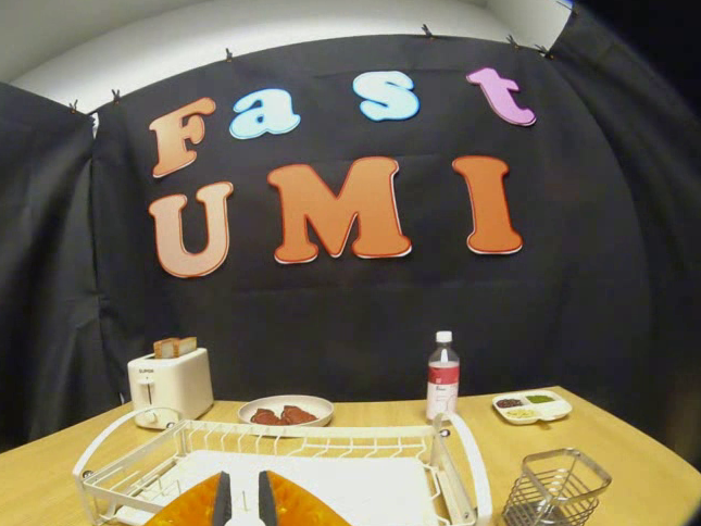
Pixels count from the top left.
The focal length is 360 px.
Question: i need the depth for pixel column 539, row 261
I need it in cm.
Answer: I'd say 84.3 cm.

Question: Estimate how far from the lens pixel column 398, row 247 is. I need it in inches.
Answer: Somewhere near 35.3 in.

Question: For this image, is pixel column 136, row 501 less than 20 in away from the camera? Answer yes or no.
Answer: Yes.

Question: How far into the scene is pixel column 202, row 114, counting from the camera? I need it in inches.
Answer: 41.8 in.

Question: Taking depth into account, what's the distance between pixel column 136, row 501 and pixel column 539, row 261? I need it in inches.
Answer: About 38.4 in.

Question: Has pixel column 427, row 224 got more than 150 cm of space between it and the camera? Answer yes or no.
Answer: No.

